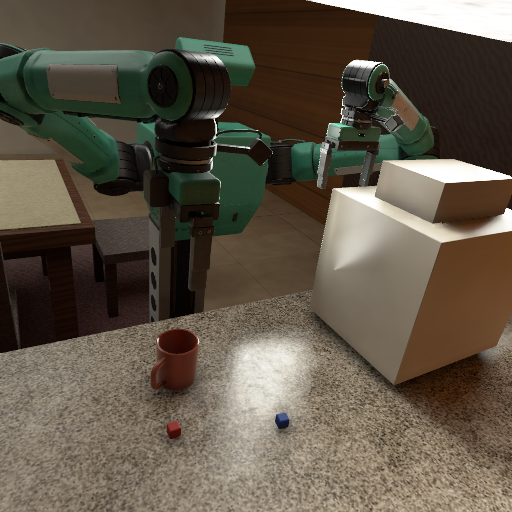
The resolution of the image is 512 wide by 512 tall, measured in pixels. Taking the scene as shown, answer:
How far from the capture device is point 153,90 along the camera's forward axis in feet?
1.390

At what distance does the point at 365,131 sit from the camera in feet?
2.803

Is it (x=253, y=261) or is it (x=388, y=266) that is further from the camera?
(x=253, y=261)

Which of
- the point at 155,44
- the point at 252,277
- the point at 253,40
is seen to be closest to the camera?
the point at 252,277

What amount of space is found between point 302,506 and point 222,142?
82.4 cm

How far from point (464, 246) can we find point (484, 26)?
34.7 centimetres

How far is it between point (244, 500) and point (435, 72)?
1.629 meters

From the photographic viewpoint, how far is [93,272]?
2.923m

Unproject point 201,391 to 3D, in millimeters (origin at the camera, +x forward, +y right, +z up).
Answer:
(795, -105, -260)

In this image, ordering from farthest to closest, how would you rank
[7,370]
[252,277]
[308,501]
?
[252,277]
[7,370]
[308,501]

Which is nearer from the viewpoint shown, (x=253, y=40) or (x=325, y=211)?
(x=325, y=211)

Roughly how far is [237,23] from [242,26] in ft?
0.505

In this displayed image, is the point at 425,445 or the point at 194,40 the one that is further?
the point at 194,40

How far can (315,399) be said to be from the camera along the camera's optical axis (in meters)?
0.809

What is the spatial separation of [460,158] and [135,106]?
56.69 inches

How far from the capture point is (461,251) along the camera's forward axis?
0.740m

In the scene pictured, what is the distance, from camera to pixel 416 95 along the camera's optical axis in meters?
1.694

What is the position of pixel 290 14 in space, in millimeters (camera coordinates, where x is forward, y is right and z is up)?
(4383, 366, 2560)

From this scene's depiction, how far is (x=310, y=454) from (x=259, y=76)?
5.057 m

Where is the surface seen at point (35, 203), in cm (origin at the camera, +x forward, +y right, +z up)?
(194.2, -103.6, 24.7)

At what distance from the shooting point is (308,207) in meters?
4.534

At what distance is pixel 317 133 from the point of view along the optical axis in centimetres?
424.1

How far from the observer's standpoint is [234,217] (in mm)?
1199
